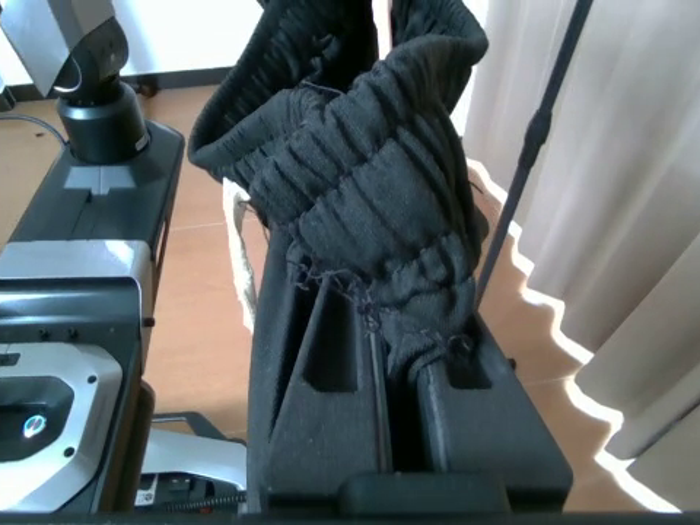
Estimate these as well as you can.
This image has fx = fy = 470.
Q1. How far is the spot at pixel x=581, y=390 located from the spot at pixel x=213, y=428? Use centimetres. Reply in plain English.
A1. I get 97.1cm.

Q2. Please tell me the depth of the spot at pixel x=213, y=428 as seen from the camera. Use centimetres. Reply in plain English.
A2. About 97.2cm from the camera.

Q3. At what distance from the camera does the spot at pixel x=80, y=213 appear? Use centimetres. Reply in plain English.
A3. Maybe 49.6cm.

